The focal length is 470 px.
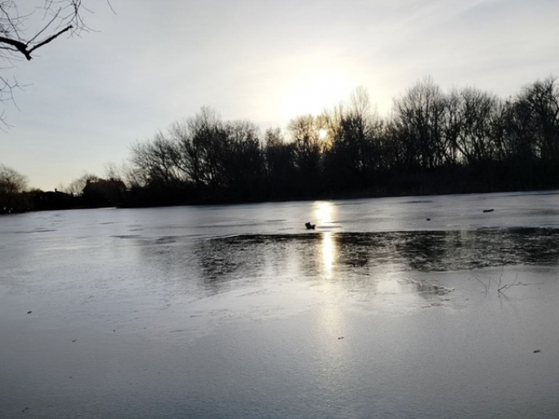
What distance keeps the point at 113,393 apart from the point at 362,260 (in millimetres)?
5532

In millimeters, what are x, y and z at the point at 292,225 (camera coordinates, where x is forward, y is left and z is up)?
(17354, -505, -576)

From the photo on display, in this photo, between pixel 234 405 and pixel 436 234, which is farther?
pixel 436 234

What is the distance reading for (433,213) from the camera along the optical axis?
62.1 ft

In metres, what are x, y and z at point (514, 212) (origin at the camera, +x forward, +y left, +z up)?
(16.89, -8.58, -0.12)

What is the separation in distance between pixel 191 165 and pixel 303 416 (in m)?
57.3

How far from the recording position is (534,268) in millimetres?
6365

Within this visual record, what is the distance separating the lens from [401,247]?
369 inches

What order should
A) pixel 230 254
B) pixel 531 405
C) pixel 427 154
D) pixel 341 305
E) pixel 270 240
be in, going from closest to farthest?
pixel 531 405 < pixel 341 305 < pixel 230 254 < pixel 270 240 < pixel 427 154

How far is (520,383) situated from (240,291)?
3.77m

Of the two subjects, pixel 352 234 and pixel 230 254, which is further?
pixel 352 234

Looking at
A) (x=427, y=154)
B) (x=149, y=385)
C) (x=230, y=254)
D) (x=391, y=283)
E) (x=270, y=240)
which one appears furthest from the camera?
(x=427, y=154)

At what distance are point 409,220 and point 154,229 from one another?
9.84m

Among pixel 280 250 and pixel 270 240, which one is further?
pixel 270 240

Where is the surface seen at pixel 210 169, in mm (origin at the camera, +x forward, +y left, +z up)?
(57763, 8459, 4914)

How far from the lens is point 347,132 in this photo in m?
54.5

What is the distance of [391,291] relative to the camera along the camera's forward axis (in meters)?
5.52

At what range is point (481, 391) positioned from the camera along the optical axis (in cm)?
274

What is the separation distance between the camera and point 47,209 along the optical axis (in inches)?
3020

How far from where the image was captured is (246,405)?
278 cm

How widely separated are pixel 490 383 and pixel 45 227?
88.2 ft

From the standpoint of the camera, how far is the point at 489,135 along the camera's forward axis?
4977cm

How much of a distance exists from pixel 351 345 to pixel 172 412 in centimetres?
153
